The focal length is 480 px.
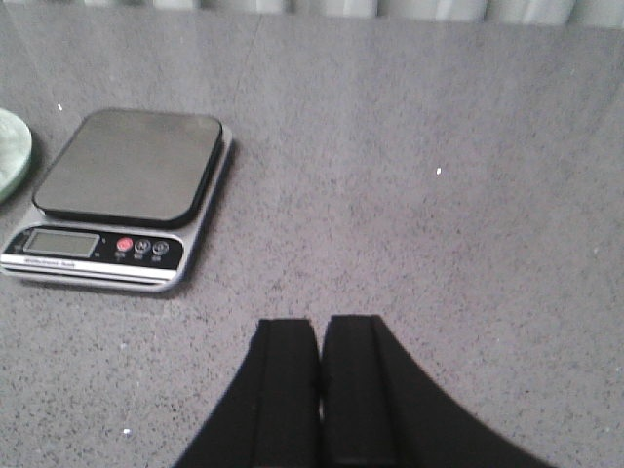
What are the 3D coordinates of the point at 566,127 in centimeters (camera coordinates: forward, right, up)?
(53.1, 28.3, 10.5)

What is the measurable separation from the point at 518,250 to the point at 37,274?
389 mm

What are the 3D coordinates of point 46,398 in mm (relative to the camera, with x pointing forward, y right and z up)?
(325, -176, -118)

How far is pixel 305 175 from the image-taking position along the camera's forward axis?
0.474 meters

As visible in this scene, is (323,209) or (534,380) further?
(323,209)

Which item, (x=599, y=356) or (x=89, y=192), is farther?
(x=89, y=192)

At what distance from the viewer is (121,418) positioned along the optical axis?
316 mm

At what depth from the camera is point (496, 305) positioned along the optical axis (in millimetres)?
376

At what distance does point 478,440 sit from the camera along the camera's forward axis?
0.068 m

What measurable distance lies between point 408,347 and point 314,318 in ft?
0.237

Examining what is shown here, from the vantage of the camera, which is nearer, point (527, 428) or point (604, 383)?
point (527, 428)

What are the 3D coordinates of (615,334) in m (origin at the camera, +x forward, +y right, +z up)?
(0.361, 0.229, -0.084)

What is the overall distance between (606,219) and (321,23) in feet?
1.492

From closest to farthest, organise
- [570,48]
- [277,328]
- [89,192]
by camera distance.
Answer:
[277,328] → [89,192] → [570,48]

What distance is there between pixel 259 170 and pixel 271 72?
0.596ft

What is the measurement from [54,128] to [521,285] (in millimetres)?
486

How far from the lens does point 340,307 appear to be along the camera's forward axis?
373 millimetres

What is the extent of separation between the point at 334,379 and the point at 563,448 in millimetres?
292

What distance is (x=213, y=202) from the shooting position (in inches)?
17.63

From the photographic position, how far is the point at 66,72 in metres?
0.593

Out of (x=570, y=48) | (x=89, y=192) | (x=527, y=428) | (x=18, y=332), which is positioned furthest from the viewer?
(x=570, y=48)

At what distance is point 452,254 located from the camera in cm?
41.0

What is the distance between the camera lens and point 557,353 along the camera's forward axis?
0.350 meters
